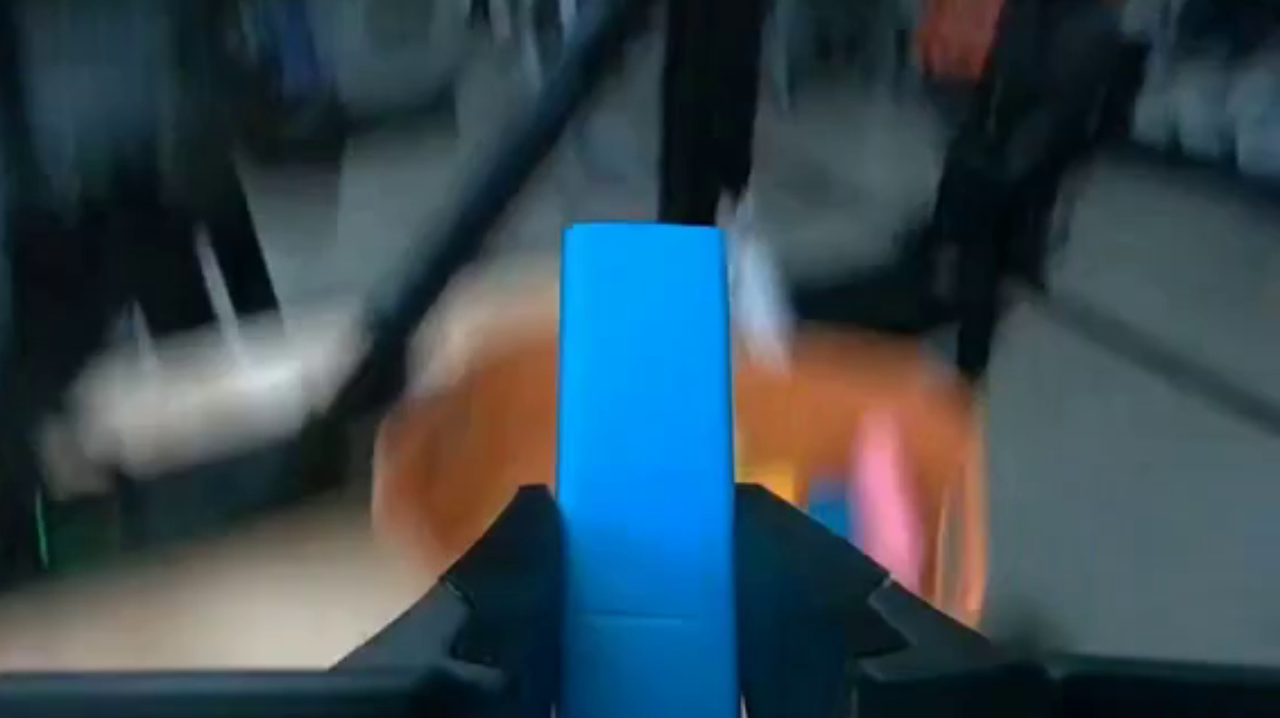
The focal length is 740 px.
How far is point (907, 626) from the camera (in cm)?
6.6
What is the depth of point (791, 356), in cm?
33.2
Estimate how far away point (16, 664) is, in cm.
28.8
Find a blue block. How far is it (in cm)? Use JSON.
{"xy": [649, 710], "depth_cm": 8.7}
